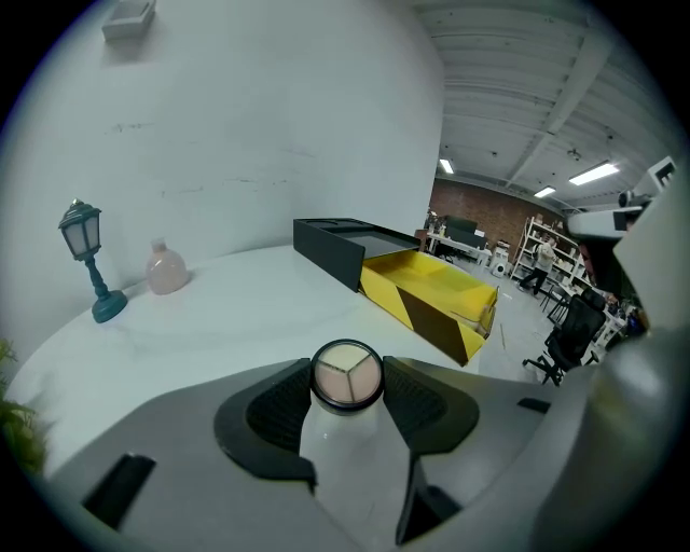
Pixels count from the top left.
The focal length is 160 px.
* **the box located at (419, 285) range from camera (centimetres):** 32.2
* **the point at (426, 196) depth (centimetres):** 134.4
* **the point at (479, 343) camera distance (centimetres):** 13.7
